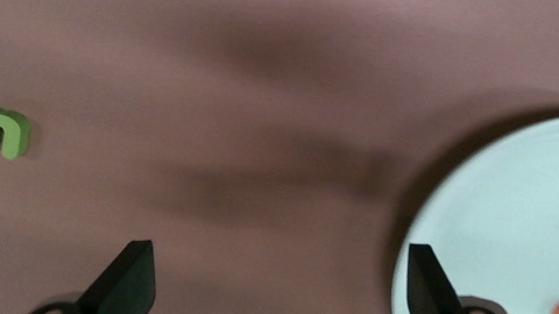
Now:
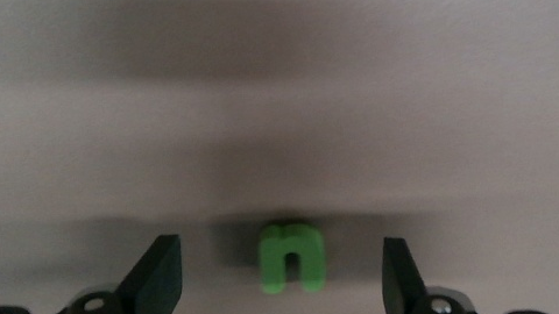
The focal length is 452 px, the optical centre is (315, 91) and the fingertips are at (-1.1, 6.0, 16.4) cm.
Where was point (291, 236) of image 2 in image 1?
[1, 114]
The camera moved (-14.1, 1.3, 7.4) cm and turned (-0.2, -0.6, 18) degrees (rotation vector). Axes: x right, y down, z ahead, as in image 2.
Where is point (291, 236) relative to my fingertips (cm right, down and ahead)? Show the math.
Match in image 1: (1, 114)
Lens distortion: small
Without the rotation = (1, 114) rotated by (0.2, 0.6, -18) degrees = (30, 207)
Disparity in x = 30 - 291 = -261 px
Pixels from centre = 30 - 315 = -285 px
Depth = (focal length * move right - pixels from centre * move ahead) / disparity = (452 * (-14.1) - (-285) * 7.4) / (-261) = (-6373.2 - (-2109)) / (-261) = -4264.2 / (-261) = 16.3 cm
Right of the camera = (x - centre x) * depth / focal length = (291 - 315) * 16.3 / 452 = -0.9 cm
Down from the camera = (y - centre y) * depth / focal length = (236 - 91) * 16.3 / 452 = 5.2 cm
Offset = (right, down, depth) - fingertips = (-0.9, 5.2, 16.3) - (-1.1, 6.0, 16.4) = (0.2, -0.8, -0.1) cm
Would closing now pinch that exact spot? yes
